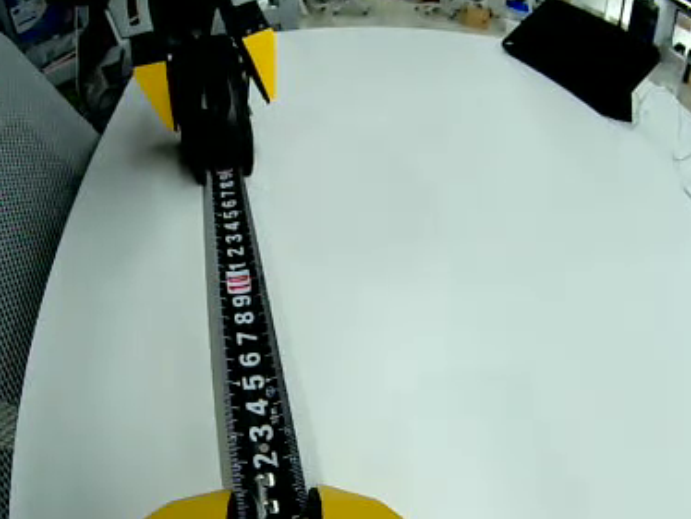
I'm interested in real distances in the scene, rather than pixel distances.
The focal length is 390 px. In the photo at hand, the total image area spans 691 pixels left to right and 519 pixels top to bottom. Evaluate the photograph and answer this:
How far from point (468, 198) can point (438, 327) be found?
0.327ft

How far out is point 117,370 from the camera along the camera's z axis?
14.6 cm

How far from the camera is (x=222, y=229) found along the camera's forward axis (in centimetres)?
19.4

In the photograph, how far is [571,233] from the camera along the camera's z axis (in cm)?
22.1

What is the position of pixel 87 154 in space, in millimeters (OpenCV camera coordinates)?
(-235, -106, 299)

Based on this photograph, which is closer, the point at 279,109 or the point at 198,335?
the point at 198,335

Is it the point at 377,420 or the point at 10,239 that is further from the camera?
the point at 10,239

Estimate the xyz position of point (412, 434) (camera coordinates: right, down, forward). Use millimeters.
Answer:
(28, 66, 138)

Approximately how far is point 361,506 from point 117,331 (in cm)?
13.9

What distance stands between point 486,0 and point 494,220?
455.8 cm

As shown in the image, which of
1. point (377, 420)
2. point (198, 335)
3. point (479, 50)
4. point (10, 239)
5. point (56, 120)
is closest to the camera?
point (377, 420)

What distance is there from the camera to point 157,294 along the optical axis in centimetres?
17.6

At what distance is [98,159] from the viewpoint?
268mm

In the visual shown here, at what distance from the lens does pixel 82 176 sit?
0.283 metres

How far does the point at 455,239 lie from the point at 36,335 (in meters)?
0.232

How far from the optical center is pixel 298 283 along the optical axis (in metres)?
0.184

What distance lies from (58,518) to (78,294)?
119 millimetres

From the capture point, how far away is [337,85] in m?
0.345

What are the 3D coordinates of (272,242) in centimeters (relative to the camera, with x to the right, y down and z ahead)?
(-3.8, -0.9, 20.2)

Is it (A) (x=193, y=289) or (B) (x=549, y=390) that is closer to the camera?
(B) (x=549, y=390)

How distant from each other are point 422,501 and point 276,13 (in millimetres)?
1130

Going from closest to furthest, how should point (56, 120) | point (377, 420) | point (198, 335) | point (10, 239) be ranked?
1. point (377, 420)
2. point (198, 335)
3. point (10, 239)
4. point (56, 120)

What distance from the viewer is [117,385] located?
0.141 metres
